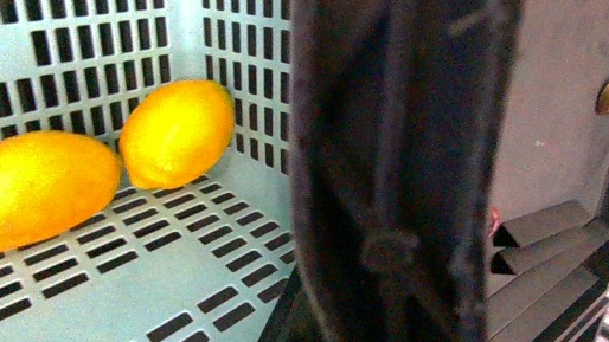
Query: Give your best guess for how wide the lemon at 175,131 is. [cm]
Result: roughly 7.2 centimetres
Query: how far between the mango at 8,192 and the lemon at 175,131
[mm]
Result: Roughly 94 millimetres in a straight line.
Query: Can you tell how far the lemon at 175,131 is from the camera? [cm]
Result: Roughly 29.0 centimetres from the viewpoint.
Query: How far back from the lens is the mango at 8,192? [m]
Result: Its depth is about 0.240 metres.
